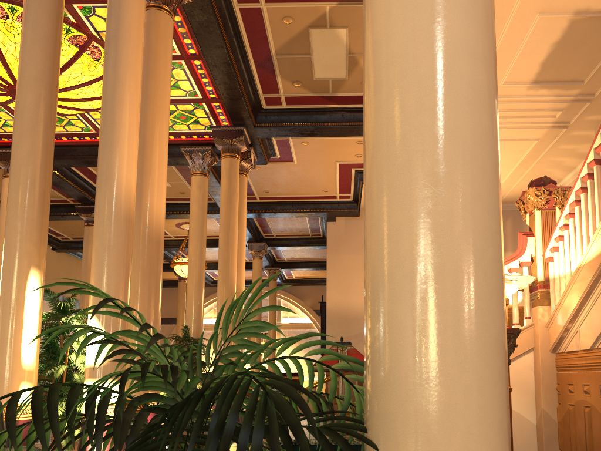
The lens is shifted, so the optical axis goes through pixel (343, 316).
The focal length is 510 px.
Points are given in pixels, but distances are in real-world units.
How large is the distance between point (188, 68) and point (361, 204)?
7792mm

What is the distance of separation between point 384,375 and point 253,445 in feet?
1.20

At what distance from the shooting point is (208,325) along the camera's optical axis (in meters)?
26.5

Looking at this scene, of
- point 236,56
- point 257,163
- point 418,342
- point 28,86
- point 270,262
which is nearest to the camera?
point 418,342

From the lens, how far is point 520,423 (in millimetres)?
5423

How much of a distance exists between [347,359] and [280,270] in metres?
21.3

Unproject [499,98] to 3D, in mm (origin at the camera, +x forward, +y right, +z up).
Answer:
(9661, 2943, 4116)

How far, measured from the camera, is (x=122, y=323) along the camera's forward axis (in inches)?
184

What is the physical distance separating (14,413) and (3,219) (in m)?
11.5

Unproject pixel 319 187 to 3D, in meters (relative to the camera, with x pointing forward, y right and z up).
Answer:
(13.69, -0.61, 3.47)

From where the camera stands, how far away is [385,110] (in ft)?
4.07

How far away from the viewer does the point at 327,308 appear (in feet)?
50.6

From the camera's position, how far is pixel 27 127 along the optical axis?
189 inches

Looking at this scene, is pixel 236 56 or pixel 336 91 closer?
pixel 236 56

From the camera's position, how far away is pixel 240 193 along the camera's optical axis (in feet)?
34.6

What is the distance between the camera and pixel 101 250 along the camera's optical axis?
4654mm

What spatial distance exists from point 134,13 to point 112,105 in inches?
39.3

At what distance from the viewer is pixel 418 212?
1.16 m

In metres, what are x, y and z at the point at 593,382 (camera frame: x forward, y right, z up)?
(4.53, 2.25, -0.59)

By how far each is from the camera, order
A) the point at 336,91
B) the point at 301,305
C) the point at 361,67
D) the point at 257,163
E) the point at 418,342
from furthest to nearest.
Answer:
the point at 301,305
the point at 257,163
the point at 336,91
the point at 361,67
the point at 418,342

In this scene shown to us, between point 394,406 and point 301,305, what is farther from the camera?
point 301,305

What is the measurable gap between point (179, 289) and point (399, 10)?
22.0 m

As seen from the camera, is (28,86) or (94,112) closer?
(28,86)
